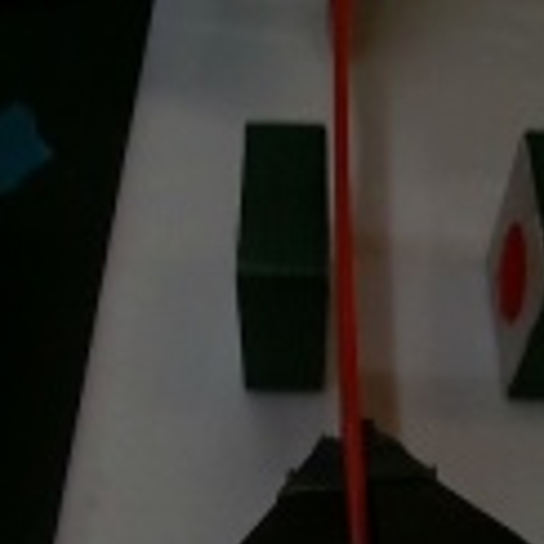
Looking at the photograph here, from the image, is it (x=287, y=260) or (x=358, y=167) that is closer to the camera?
(x=287, y=260)

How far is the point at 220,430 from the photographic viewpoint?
172mm

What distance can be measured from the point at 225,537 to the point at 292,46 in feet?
0.460

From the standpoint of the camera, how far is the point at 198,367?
18.1 centimetres

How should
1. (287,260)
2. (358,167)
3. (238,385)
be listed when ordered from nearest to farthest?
(287,260), (238,385), (358,167)

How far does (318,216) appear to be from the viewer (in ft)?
0.504

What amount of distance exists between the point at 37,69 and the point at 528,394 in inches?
7.08

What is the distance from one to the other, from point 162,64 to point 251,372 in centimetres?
10.9

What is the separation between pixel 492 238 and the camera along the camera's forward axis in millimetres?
189

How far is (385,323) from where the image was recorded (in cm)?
18.6

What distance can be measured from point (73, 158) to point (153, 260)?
0.144ft

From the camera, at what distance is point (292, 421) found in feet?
0.565

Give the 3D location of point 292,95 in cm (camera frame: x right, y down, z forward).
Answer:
(0.7, -4.4, 23.5)

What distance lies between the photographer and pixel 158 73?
242mm

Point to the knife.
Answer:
(341, 95)

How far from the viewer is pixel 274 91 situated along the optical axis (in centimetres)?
23.7

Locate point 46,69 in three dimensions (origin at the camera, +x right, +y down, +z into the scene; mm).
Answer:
(-76, -51, 246)

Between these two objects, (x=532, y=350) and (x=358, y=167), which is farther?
(x=358, y=167)
